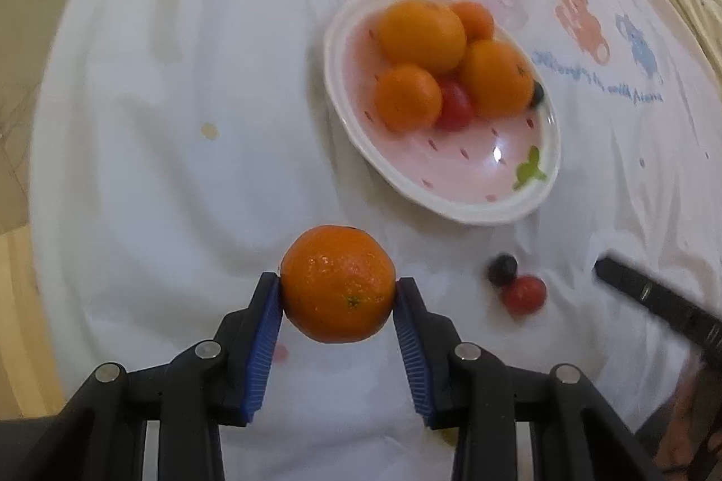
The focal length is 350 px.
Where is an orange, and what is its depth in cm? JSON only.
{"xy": [339, 280], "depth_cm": 10.6}
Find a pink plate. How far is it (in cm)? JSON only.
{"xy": [485, 174], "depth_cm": 23.6}
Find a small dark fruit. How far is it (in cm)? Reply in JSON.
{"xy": [504, 267], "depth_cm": 20.5}
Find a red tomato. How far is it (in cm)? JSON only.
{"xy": [523, 297], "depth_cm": 19.6}
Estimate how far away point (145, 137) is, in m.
0.16
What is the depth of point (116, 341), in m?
0.14
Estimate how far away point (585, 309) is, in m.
0.21
